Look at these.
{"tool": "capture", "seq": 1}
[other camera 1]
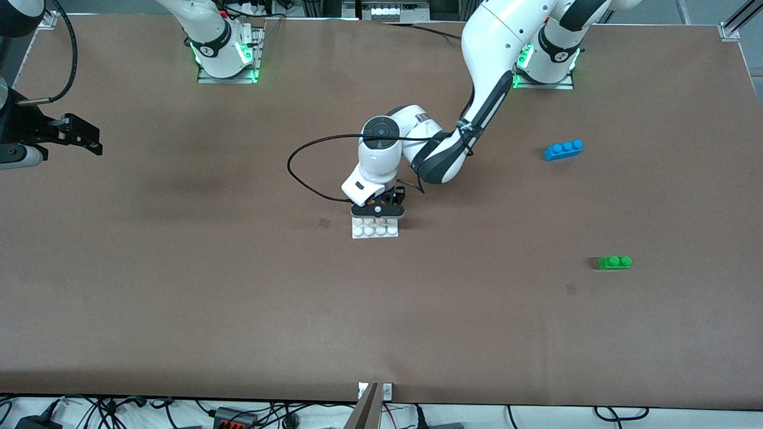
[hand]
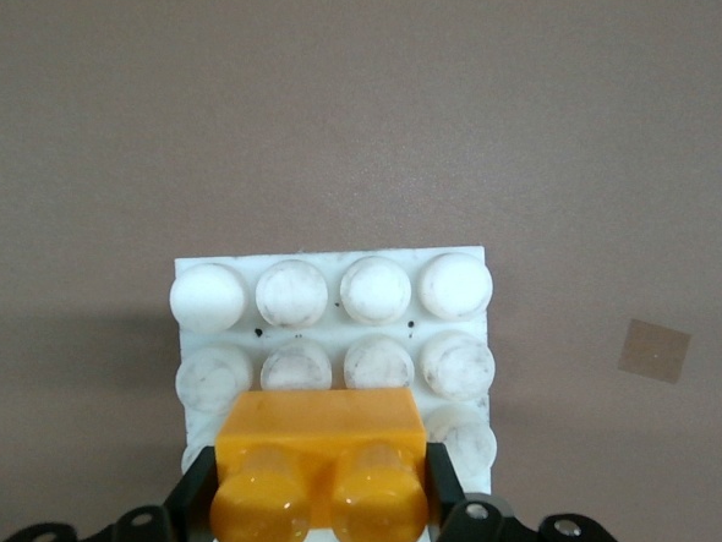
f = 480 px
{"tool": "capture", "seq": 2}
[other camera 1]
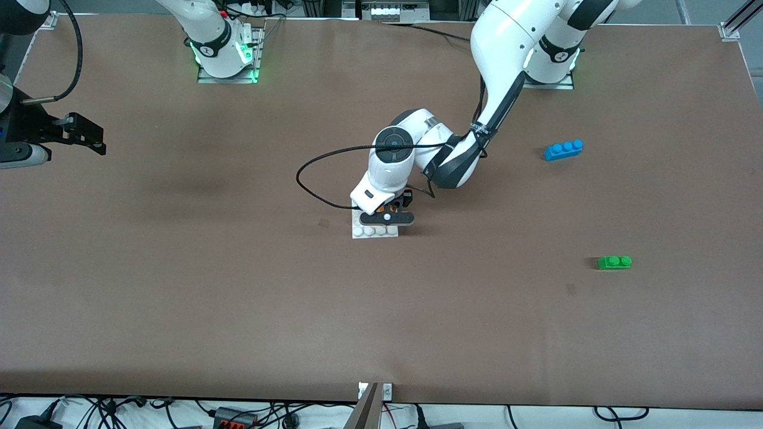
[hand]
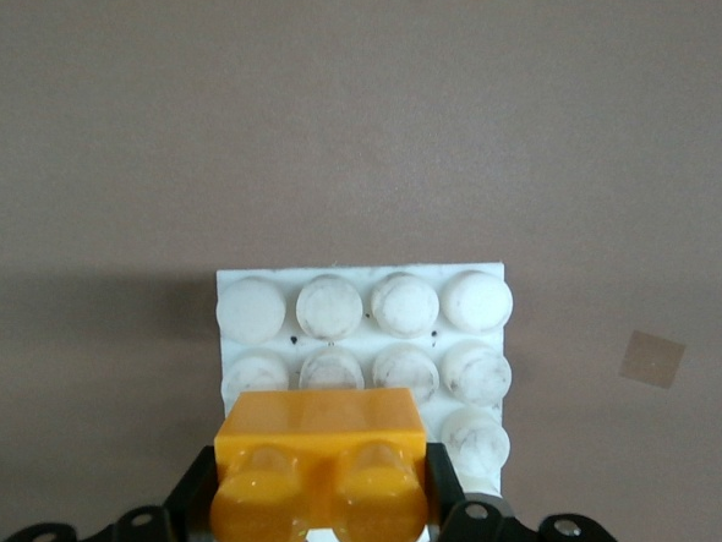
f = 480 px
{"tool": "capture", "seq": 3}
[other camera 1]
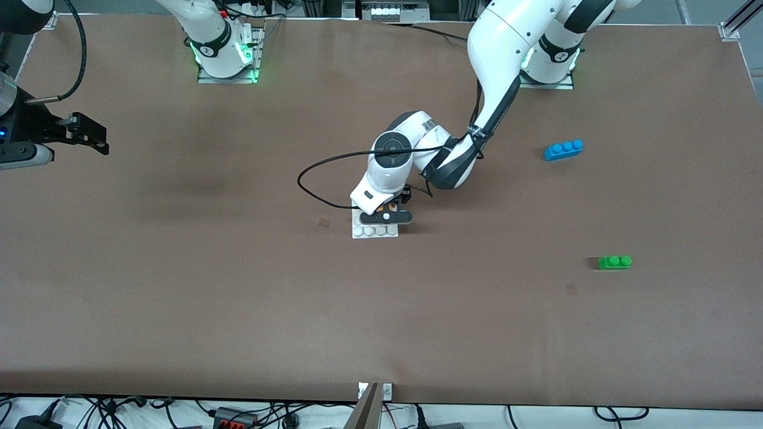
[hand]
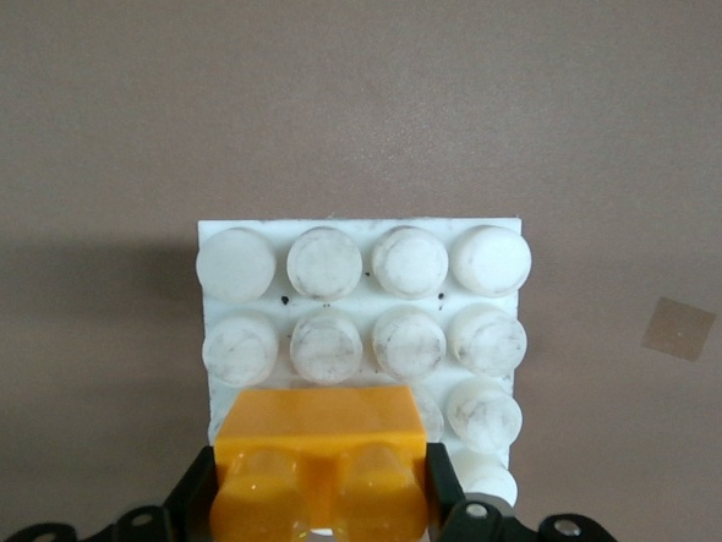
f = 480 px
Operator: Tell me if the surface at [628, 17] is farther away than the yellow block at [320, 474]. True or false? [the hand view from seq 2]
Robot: true
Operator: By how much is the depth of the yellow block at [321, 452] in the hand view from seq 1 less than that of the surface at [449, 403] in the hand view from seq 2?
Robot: 7.2 centimetres
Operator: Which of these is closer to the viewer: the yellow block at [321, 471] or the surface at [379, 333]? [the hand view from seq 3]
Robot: the yellow block at [321, 471]
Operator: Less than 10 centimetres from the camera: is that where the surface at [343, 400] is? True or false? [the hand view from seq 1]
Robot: false
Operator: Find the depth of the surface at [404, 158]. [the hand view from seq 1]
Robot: 19.8 centimetres
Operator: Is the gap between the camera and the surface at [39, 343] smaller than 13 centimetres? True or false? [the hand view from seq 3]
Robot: false
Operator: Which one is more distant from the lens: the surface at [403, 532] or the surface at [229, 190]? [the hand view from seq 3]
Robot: the surface at [229, 190]
